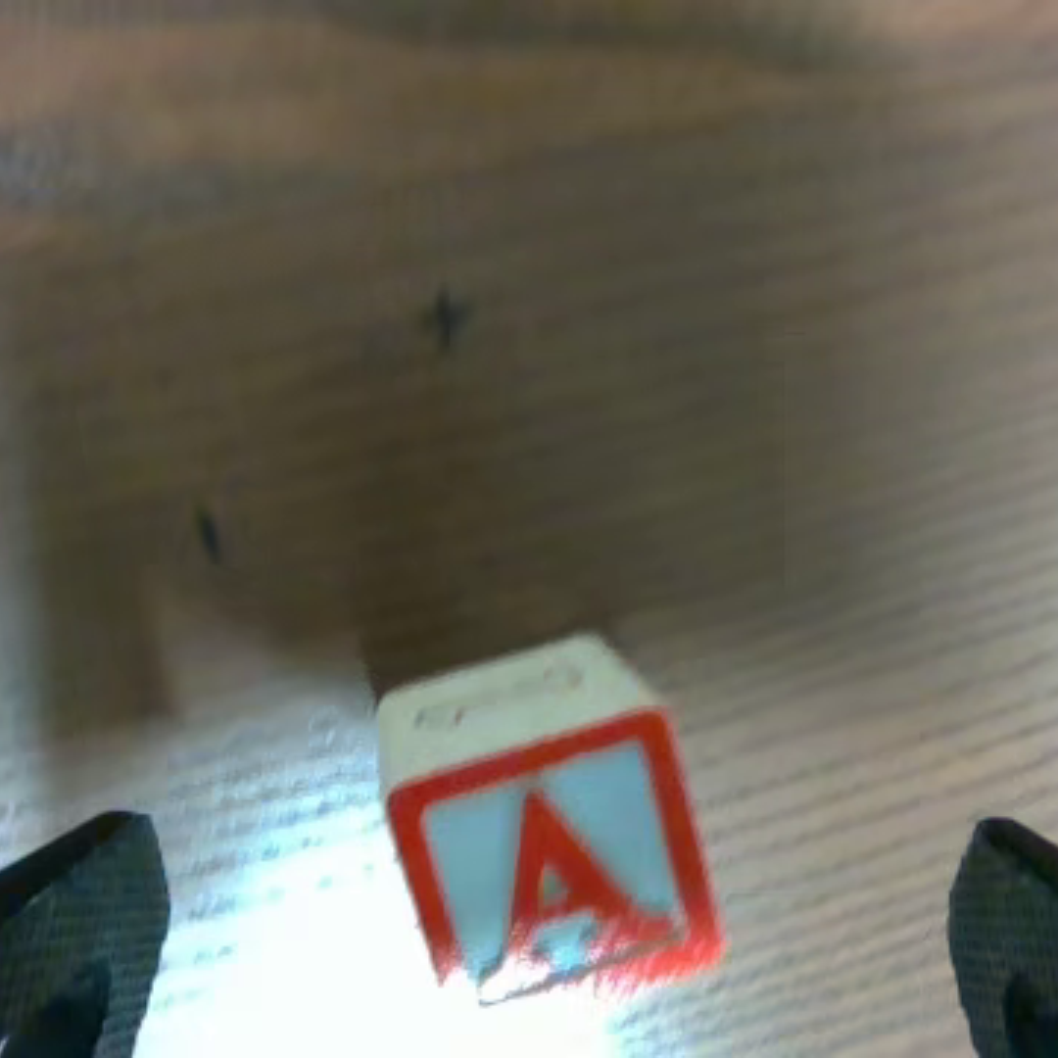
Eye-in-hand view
Prompt: If I'm looking through this camera, how far away is the red-edged block at pixel column 645, row 941, in millimeters? A rough figure will do. Digits only.
Response: 93

Prompt: Do you know how wide the red-edged block at pixel column 645, row 941 is, in millimeters? A rough figure will do. Digits only.
Response: 27

